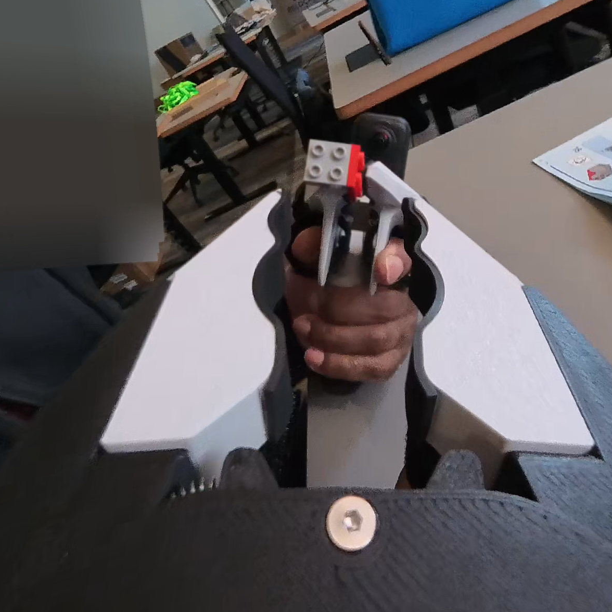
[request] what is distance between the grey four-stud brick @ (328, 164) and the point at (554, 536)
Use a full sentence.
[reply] The straight-line distance between the grey four-stud brick @ (328, 164) and the point at (554, 536) is 12.9 cm.
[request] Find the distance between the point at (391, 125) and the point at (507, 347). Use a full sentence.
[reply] Between the point at (391, 125) and the point at (507, 347), the distance is 26.0 cm.
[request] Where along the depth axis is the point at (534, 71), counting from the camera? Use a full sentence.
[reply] The camera depth at the point at (534, 71) is 101.9 cm.
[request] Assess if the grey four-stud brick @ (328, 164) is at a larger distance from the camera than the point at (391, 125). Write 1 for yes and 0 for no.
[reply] 0
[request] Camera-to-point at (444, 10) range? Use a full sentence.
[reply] The depth of the point at (444, 10) is 90.5 cm.
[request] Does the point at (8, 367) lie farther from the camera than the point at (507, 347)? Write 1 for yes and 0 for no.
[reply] 1
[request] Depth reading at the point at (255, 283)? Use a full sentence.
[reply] The range from the camera to the point at (255, 283) is 9.6 cm.
